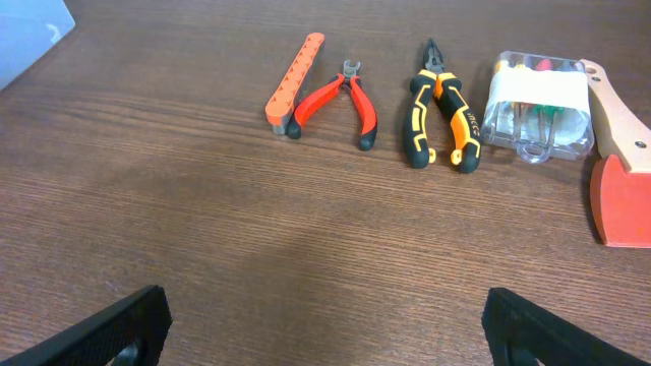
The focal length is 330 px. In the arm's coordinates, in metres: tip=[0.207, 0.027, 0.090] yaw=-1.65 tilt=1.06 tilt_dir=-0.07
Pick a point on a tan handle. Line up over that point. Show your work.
Tan handle: at (623, 132)
Spot straight below the gripper: (324, 358)
Offset right in the picture ≈ 0.222 m
Offset up in the picture ≈ 0.149 m
Picture right, in the arm's axes = (cos(yaw), sin(yaw)) = (cos(-1.65), sin(-1.65)) = (-0.079, -0.997)
Picture up, in the arm's axes = (-sin(yaw), cos(yaw)) = (0.997, -0.079)
Move = offset right * picture right + offset up * picture up = 0.222 * (-0.079, -0.997) + 0.149 * (0.997, -0.079) = (0.131, -0.233) m
Goal = tip + move = (0.207, 0.027) + (0.131, -0.233) = (0.338, -0.206) m
Distance to move = sqrt(0.131^2 + (-0.233)^2) = 0.267 m
Lined up before the move (within 0.02 m)? 0.267 >= 0.02, so no
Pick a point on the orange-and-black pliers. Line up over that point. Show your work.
Orange-and-black pliers: at (327, 93)
Spot straight below the gripper: (324, 358)
Offset right in the picture ≈ 0.000 m
Offset up in the picture ≈ 0.204 m
Picture right, in the arm's axes = (cos(yaw), sin(yaw)) = (cos(-1.65), sin(-1.65)) = (-0.079, -0.997)
Picture up, in the arm's axes = (-sin(yaw), cos(yaw)) = (0.997, -0.079)
Move = offset right * picture right + offset up * picture up = 0.000 * (-0.079, -0.997) + 0.204 * (0.997, -0.079) = (0.203, -0.016) m
Goal = tip + move = (0.207, 0.027) + (0.203, -0.016) = (0.410, 0.011) m
Distance to move = sqrt(0.203^2 + (-0.016)^2) = 0.204 m
Lined up before the move (within 0.02 m)? 0.204 >= 0.02, so no
